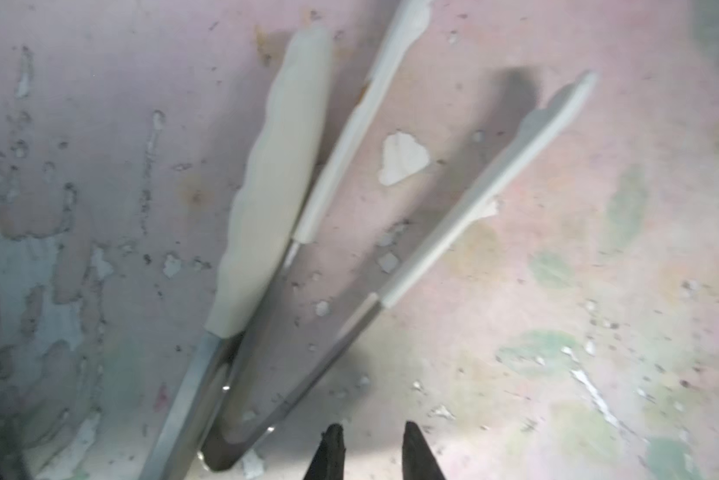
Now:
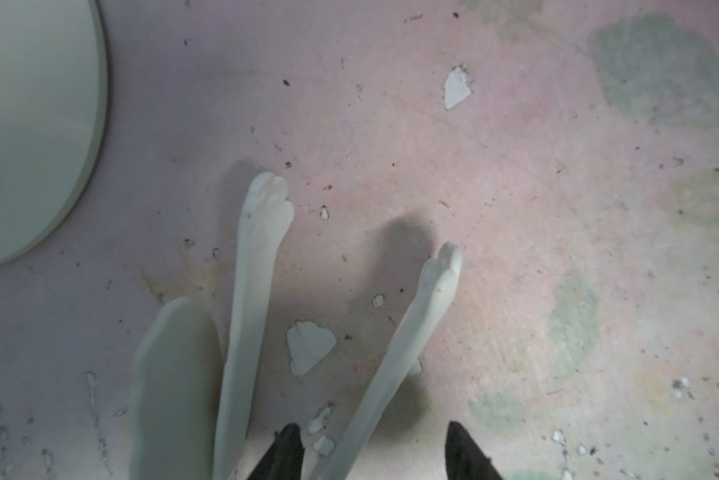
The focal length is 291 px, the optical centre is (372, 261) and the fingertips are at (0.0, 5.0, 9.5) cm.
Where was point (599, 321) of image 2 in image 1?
[644, 214]
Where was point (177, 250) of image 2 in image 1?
[300, 18]
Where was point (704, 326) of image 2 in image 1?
[714, 242]
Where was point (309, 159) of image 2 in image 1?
out of view
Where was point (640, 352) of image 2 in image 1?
[667, 249]
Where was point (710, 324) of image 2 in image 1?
out of view
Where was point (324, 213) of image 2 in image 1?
[452, 38]
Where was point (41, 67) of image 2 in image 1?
out of view
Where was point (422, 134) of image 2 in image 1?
[553, 3]
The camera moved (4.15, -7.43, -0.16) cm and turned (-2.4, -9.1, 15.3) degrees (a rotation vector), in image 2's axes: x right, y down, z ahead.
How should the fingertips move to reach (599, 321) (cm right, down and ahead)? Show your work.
In image 1: (644, 214)
Lens distortion: small
With the camera's turn undone = (644, 214) rotated by (2.4, 9.1, -15.3) degrees = (721, 100)
Disparity in y = 100 − 321 = -221 px
Pixels from centre = 100 − 261 = -161 px
Depth = (focal length × move down − pixels from centre × move ahead) ÷ disparity = (291 × (-7.43) − (-161) × (-0.16)) ÷ (-221) = (-2162.13 − 25.76) ÷ (-221) = -2187.89 ÷ (-221) = 9.9 cm
Right of the camera ≈ 7.8 cm
Down from the camera ≈ 1.9 cm
Offset = (right, down, depth) − fingertips = (7.8, 1.9, 9.9) − (0.0, 5.0, 9.5) = (7.8, -3.1, 0.4) cm
Would closing now pinch that exact spot? no
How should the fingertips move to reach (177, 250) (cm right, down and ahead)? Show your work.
In image 1: (300, 18)
Lens distortion: small
With the camera's turn undone = (300, 18) rotated by (2.4, 9.1, -15.3) degrees = (284, 30)
Disparity in y = 30 − 250 = -220 px
Pixels from centre = 30 − 261 = -231 px
Depth = (focal length × move down − pixels from centre × move ahead) ÷ disparity = (291 × (-7.43) − (-231) × (-0.16)) ÷ (-220) = (-2162.13 − 36.96) ÷ (-220) = -2199.09 ÷ (-220) = 10.0 cm
Right of the camera = (x − centre x) × depth ÷ focal length = (177 − 372) × 10.0 ÷ 291 = -6.7 cm
Down from the camera = (y − centre y) × depth ÷ focal length = (250 − 261) × 10.0 ÷ 291 = -0.4 cm
Offset = (right, down, depth) − fingertips = (-6.7, -0.4, 10.0) − (0.0, 5.0, 9.5) = (-6.7, -5.4, 0.5) cm
Would closing now pinch that exact spot? no
